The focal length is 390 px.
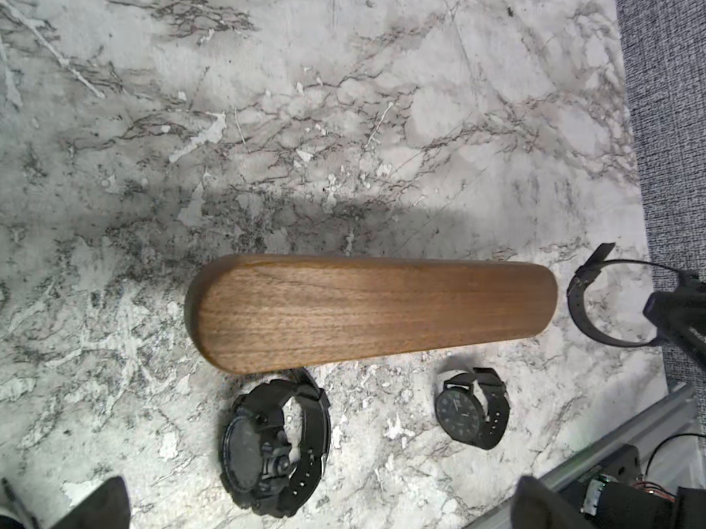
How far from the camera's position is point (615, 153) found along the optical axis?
0.541m

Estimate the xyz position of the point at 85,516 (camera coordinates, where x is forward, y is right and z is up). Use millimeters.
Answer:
(72, -54, -48)

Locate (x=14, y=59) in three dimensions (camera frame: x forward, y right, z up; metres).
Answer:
(0.181, -0.171, 0.097)

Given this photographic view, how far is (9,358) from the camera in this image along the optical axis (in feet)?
0.556

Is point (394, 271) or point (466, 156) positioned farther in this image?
point (466, 156)

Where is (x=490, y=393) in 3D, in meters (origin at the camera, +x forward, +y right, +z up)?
(0.350, 0.118, -0.106)

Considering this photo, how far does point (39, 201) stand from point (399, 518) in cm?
30.9

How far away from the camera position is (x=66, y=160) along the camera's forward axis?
7.50 inches

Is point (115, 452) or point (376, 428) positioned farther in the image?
point (376, 428)

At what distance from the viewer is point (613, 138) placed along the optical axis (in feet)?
1.776

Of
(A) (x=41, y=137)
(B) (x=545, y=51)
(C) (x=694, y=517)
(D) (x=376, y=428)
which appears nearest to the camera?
(A) (x=41, y=137)

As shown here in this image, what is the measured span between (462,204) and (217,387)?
257 mm

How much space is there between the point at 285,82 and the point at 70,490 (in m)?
0.262

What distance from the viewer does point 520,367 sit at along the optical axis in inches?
15.58

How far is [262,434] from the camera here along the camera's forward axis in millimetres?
198

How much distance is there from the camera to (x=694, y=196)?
23.61 inches

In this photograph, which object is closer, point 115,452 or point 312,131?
point 115,452

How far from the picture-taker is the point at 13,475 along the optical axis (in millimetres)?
166

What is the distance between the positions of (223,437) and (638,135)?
0.715 metres

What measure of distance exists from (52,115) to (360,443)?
0.886 feet

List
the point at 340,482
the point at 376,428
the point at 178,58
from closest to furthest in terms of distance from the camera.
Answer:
the point at 178,58 < the point at 340,482 < the point at 376,428

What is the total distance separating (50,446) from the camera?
17.6 centimetres

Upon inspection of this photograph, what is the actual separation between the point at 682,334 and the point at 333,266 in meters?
0.203
